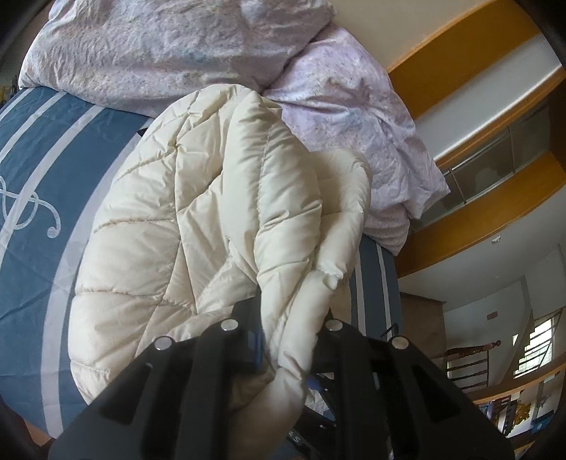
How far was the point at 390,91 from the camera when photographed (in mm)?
299

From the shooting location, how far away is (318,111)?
34.2 centimetres

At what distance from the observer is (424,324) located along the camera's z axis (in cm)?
224.8

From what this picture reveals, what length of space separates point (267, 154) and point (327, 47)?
0.358 meters

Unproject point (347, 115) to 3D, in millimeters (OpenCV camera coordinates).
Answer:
(116, -202, 331)

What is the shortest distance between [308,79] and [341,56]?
8.0 cm

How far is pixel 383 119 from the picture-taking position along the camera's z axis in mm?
351

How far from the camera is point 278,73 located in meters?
0.327

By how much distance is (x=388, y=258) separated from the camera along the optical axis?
0.617m

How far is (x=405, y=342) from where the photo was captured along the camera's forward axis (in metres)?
0.064

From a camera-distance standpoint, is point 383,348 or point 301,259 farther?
point 301,259

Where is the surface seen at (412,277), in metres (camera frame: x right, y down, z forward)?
(1.044, 0.368, 1.496)

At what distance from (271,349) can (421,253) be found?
64.83 inches

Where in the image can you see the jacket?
[212, 212]

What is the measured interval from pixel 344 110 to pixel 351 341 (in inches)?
14.59

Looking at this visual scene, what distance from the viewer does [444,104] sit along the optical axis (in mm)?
392

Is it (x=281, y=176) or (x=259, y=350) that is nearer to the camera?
(x=259, y=350)

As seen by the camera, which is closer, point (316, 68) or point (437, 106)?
point (316, 68)

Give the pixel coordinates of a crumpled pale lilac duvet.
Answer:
(176,46)
